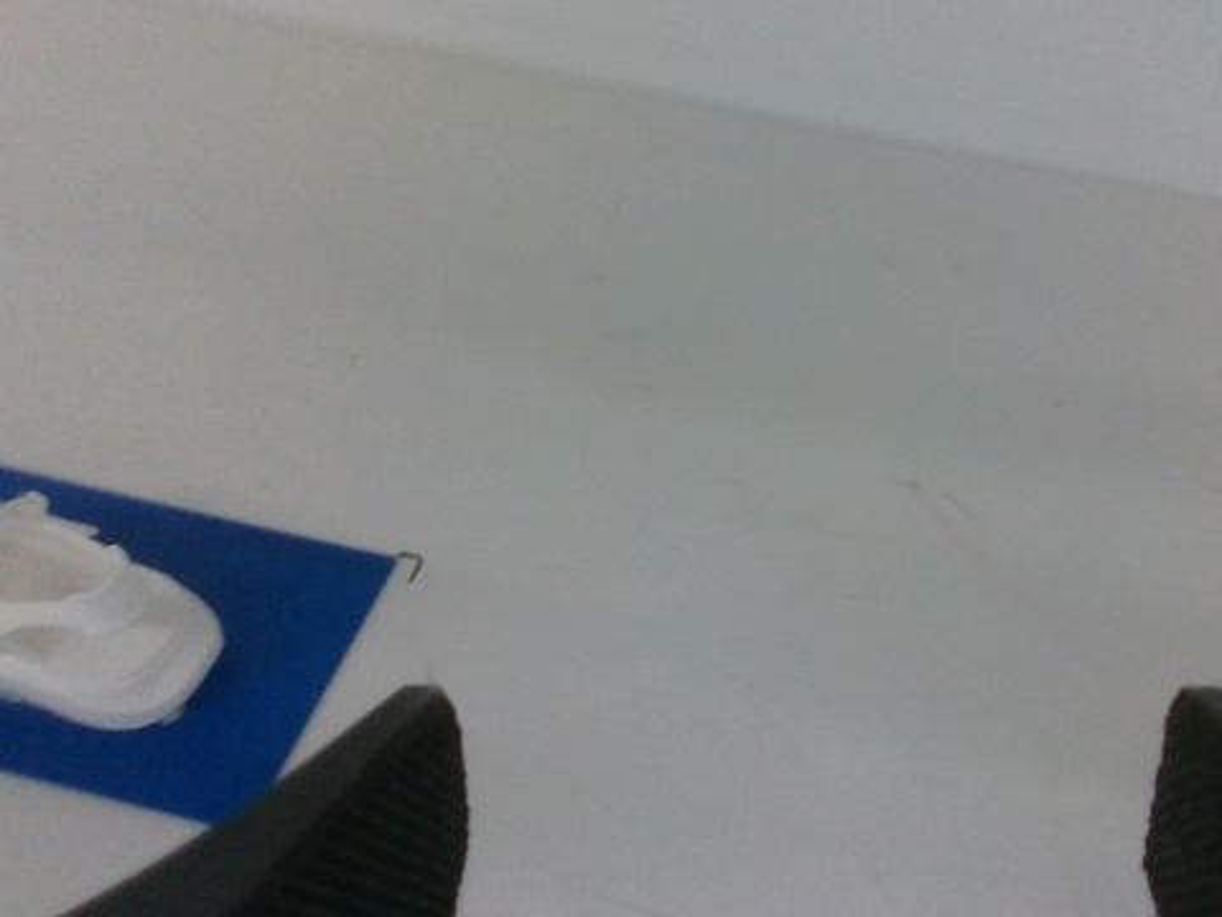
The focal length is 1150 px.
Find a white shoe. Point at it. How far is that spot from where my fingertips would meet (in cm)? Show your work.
Where the fingertips would meet: at (807, 774), depth: about 11.9 cm
White shoe: at (77, 635), depth: about 33.6 cm
Forward = object depth - fingertip depth = 33.6 - 11.9 = 21.7 cm
Right of the fingertips: about -19.9 cm
Down from the fingertips: about 1.8 cm
Total distance = sqrt(forward^2 + right^2 + down^2) = sqrt(21.7^2 + (-19.9)^2 + 1.8^2) = 29.5 cm
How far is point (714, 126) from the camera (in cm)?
59.2
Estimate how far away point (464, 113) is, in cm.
59.7
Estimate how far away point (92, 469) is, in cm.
42.2
